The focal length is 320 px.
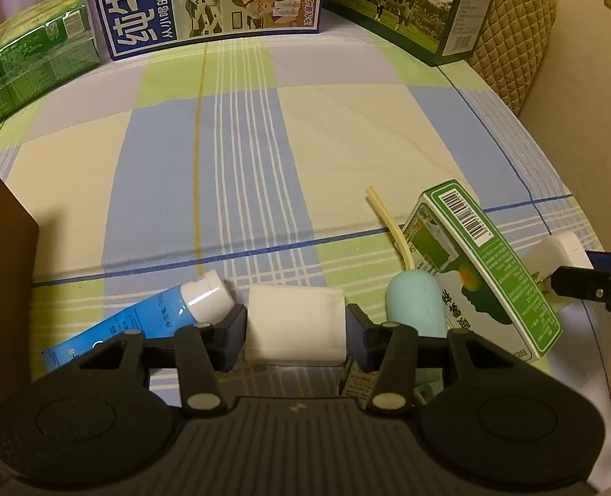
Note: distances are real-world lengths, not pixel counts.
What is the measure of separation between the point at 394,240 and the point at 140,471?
0.662ft

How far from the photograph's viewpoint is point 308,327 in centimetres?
14.8

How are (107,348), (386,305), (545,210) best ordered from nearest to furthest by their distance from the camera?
(107,348)
(386,305)
(545,210)

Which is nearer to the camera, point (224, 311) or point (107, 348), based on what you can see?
point (107, 348)

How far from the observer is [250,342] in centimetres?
14.4

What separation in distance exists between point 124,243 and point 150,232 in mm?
21

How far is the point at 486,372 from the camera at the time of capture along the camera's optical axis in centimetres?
6.5

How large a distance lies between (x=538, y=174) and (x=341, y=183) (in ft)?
0.758

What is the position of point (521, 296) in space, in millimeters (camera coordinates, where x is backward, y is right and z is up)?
(-138, 115, -27)

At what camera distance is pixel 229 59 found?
30.4 centimetres

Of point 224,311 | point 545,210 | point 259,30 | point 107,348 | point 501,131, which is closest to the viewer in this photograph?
point 107,348

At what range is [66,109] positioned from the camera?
255 millimetres

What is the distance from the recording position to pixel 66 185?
209 mm

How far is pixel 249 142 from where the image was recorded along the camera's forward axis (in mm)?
244

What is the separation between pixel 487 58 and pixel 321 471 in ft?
2.505

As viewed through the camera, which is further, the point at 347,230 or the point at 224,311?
the point at 347,230

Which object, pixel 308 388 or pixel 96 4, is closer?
pixel 308 388

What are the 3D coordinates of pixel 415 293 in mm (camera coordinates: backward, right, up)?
(-167, 61, -25)

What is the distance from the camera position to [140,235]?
0.197 m

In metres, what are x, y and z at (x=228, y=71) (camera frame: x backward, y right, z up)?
(-0.293, -0.082, 0.187)

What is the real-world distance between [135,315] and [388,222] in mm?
172

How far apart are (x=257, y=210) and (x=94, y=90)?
26.6cm

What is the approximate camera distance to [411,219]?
0.186 m
